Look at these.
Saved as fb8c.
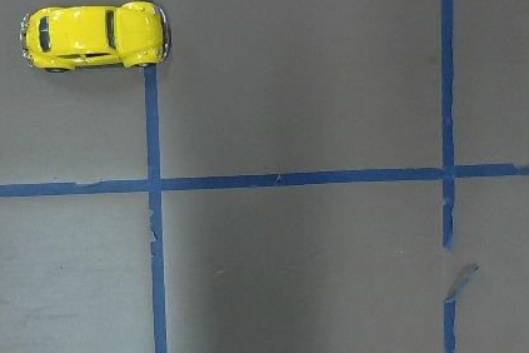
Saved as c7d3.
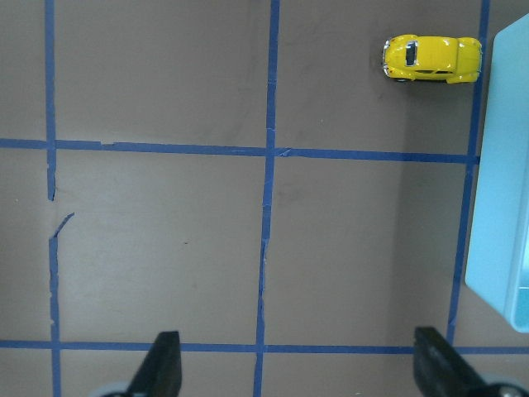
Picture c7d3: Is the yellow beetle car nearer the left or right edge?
right
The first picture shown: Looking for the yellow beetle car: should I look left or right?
left
